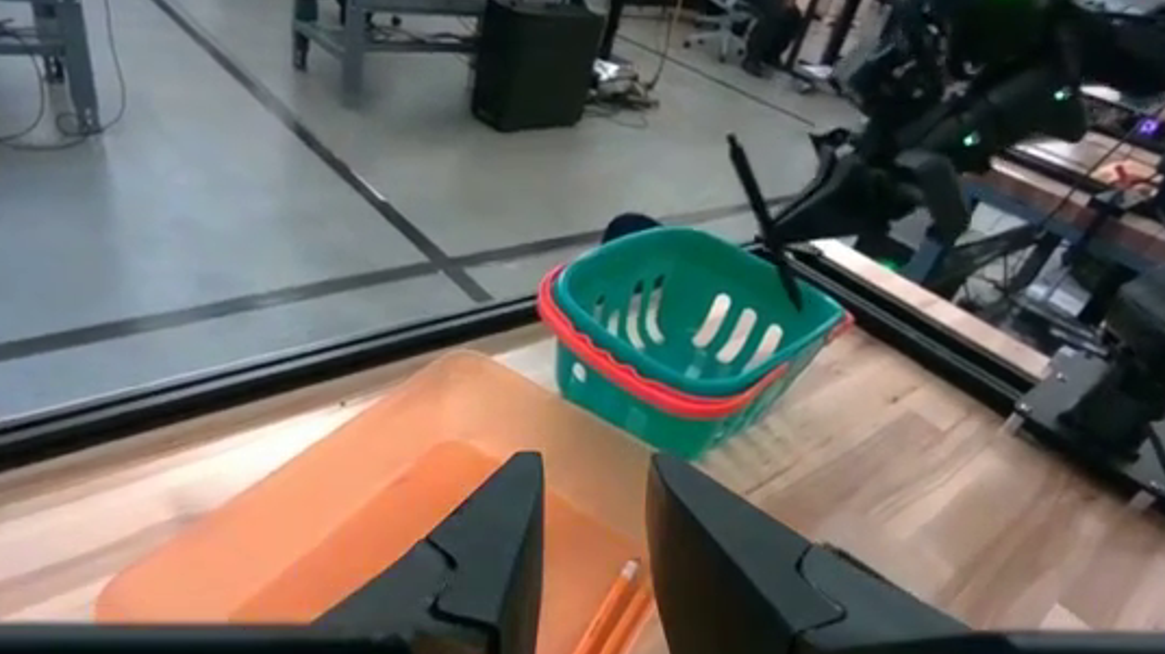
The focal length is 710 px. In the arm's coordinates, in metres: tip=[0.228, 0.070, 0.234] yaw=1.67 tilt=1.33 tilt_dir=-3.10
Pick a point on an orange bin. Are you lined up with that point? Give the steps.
Orange bin: pixel (287, 548)
Where the gripper would land, going straight down: below the image
Error right in the image: about -0.096 m
Error up in the image: about 0.170 m
Image right, in the arm's axes = (cos(yaw), sin(yaw)) = (cos(1.67), sin(1.67)) = (-0.099, 0.995)
Image up, in the arm's axes = (-sin(yaw), cos(yaw)) = (-0.995, -0.099)
Move = error right * image right + error up * image up = -0.096 * (-0.099, 0.995) + 0.170 * (-0.995, -0.099) = (-0.160, -0.112) m
Target = tip + move = (0.228, 0.070) + (-0.160, -0.112) = (0.068, -0.042) m
Distance to move = sqrt((-0.160)^2 + (-0.112)^2) = 0.195 m
Lined up (within 0.02 m)? 0.195 >= 0.02, so no
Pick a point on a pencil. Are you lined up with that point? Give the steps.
Pencil: pixel (607, 618)
Where the gripper would land, going straight down: below the image
Error right in the image: about 0.078 m
Error up in the image: about 0.160 m
Image right, in the arm's axes = (cos(yaw), sin(yaw)) = (cos(1.67), sin(1.67)) = (-0.099, 0.995)
Image up, in the arm's axes = (-sin(yaw), cos(yaw)) = (-0.995, -0.099)
Move = error right * image right + error up * image up = 0.078 * (-0.099, 0.995) + 0.160 * (-0.995, -0.099) = (-0.167, 0.062) m
Target = tip + move = (0.228, 0.070) + (-0.167, 0.062) = (0.061, 0.132) m
Distance to move = sqrt((-0.167)^2 + 0.062^2) = 0.178 m
Lined up (within 0.02 m)? 0.178 >= 0.02, so no
